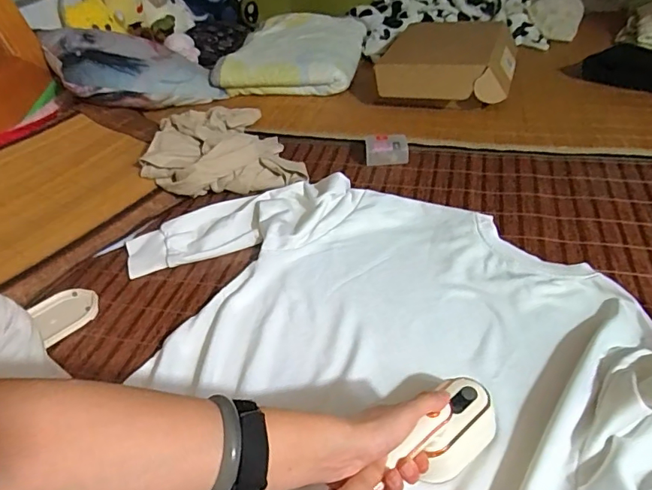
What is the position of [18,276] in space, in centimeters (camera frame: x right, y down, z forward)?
(-47.1, 4.9, 73.6)

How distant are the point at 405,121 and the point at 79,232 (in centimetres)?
67.0

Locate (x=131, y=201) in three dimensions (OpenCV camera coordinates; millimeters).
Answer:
(-354, -80, 873)

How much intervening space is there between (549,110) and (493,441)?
761mm

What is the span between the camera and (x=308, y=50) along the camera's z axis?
119.0 cm

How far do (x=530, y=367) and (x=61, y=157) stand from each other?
3.043 feet

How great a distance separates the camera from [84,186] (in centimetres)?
90.3

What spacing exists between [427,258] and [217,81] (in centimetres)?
72.0

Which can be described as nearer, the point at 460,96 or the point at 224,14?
the point at 460,96

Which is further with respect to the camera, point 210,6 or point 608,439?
point 210,6

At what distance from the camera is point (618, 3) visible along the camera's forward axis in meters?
1.342

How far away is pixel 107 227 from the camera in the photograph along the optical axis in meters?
0.831

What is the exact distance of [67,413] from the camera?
266mm

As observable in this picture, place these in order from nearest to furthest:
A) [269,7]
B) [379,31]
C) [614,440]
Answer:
[614,440] < [379,31] < [269,7]

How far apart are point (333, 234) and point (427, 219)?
0.156 meters

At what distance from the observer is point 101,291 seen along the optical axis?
29.38 inches

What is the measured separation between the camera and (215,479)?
0.311m

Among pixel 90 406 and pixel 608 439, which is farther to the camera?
pixel 608 439

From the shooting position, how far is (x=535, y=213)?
78.7 cm

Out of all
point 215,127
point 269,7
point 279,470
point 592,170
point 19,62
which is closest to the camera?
point 279,470

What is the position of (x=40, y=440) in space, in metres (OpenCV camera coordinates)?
(-0.150, 0.103, 0.254)

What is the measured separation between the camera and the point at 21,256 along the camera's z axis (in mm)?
746

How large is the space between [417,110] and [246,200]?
445 mm
